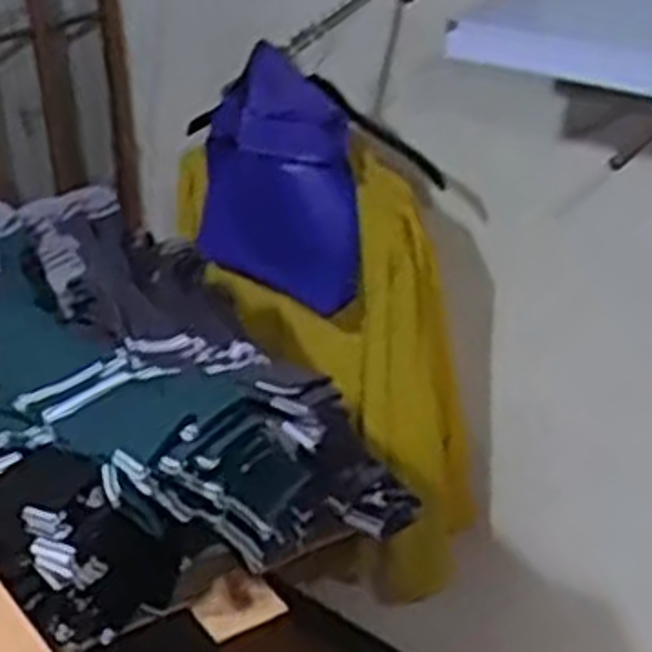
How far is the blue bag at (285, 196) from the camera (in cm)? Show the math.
Endpoints: (266, 41), (282, 294)
True span: about 35.2 cm
Span in pixels = sqrt((282 - 266)^2 + (294 - 41)^2) = 254 px
Focal length: about 1140 px
Depth = focal length * true span / span in pixels = 1140 * 35.2 / 254 = 158.0 cm
